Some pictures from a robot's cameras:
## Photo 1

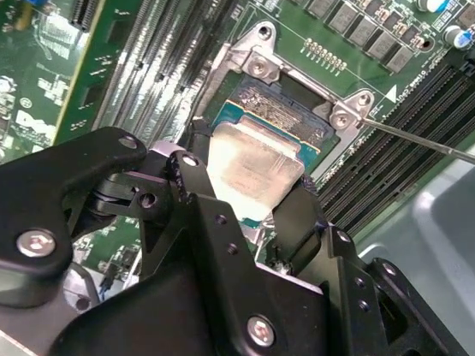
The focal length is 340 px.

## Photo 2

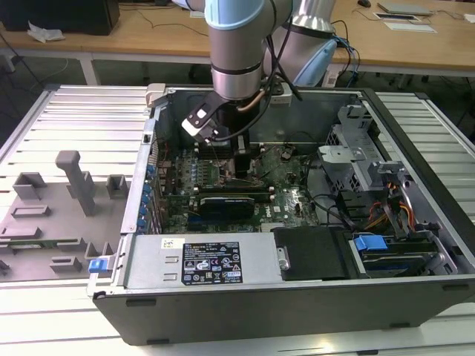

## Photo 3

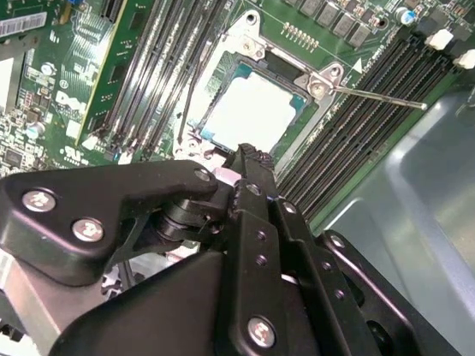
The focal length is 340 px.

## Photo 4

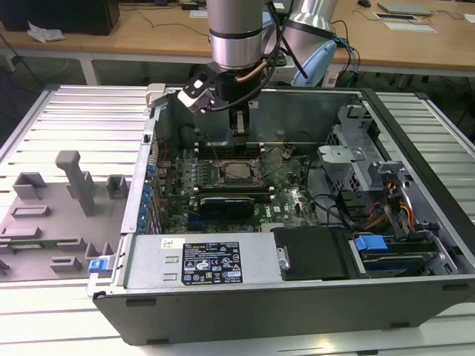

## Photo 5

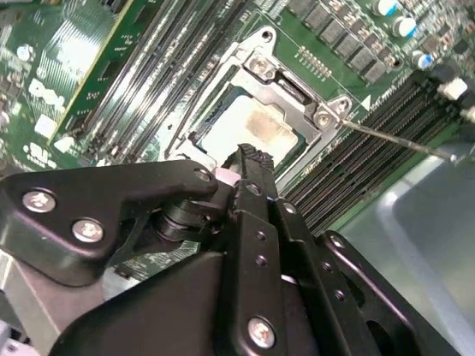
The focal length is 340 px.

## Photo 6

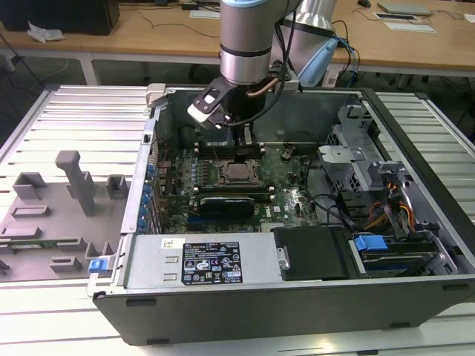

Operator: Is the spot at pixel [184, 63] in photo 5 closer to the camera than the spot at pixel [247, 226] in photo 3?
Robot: no
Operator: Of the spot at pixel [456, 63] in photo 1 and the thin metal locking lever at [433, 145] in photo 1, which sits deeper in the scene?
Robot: the spot at pixel [456, 63] in photo 1
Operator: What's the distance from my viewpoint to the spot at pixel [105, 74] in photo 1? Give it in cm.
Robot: 14.4 cm
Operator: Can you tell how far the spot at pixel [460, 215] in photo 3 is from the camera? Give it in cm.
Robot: 16.3 cm
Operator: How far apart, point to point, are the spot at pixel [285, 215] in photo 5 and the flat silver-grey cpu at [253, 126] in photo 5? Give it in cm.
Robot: 7.9 cm
